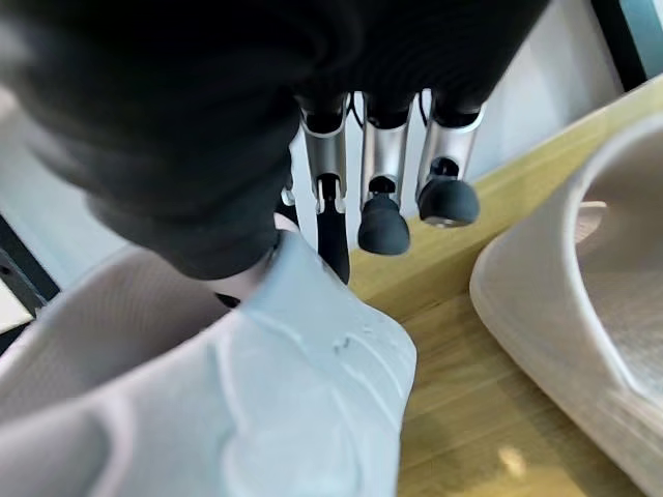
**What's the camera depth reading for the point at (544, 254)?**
15.7 cm

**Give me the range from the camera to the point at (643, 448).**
10.9 cm

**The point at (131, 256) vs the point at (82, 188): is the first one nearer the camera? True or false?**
false

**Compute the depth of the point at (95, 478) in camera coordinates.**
6.4 cm

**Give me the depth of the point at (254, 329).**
6.7 cm

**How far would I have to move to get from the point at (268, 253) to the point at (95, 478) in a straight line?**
5.8 cm

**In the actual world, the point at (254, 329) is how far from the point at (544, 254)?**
15.3 cm

